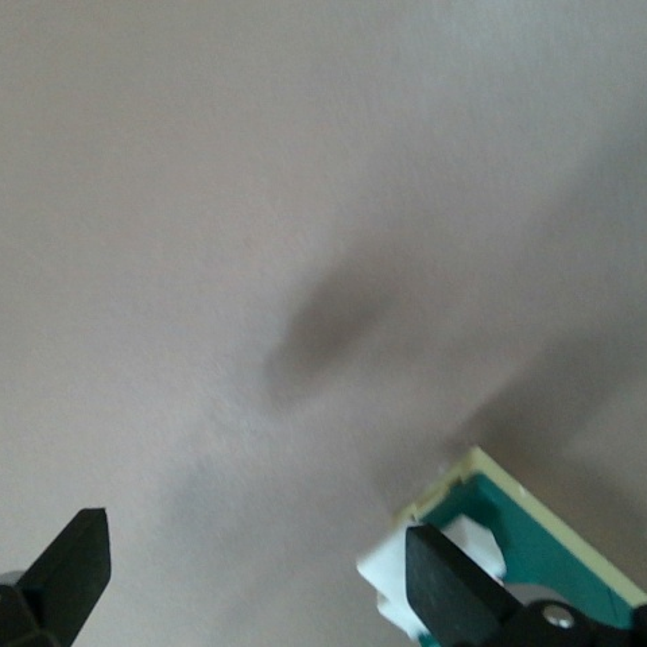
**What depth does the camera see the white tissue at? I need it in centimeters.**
approx. 17.2 cm

